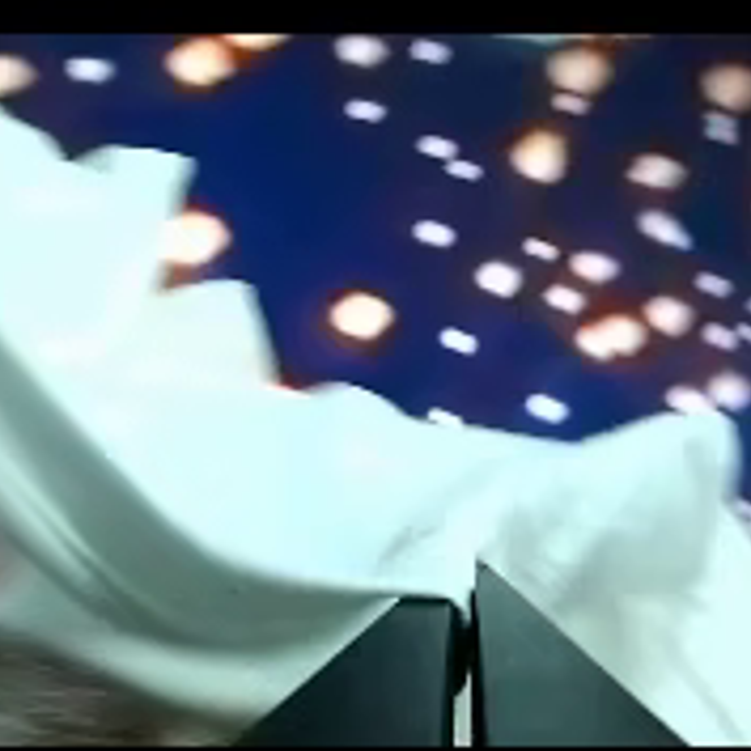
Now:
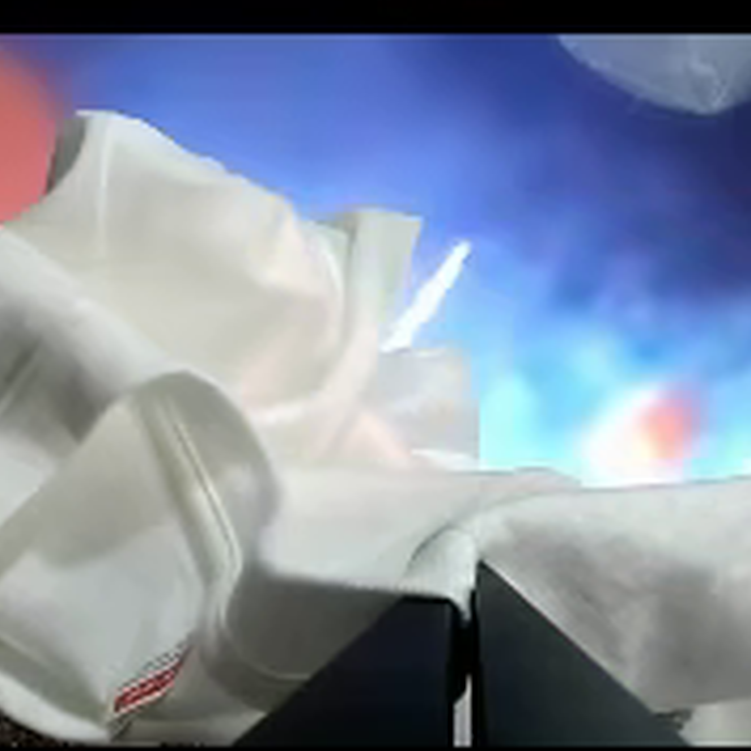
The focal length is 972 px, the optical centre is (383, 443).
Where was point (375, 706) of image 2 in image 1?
on the gripper
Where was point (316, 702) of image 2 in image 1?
on the gripper
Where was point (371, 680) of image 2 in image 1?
on the gripper
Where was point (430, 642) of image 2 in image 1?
on the gripper
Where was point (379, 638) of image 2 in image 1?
on the gripper
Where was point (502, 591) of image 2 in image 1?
on the gripper
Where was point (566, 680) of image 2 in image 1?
on the gripper
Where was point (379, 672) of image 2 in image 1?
on the gripper
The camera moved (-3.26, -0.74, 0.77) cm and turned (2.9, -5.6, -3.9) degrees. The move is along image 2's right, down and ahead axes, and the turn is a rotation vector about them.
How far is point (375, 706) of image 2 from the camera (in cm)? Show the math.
Match in image 1: it moves with the camera, so can't triangulate
Depth ~ 11.1 cm
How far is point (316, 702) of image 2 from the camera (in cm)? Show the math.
Match in image 1: it moves with the camera, so can't triangulate
Depth ~ 11.2 cm
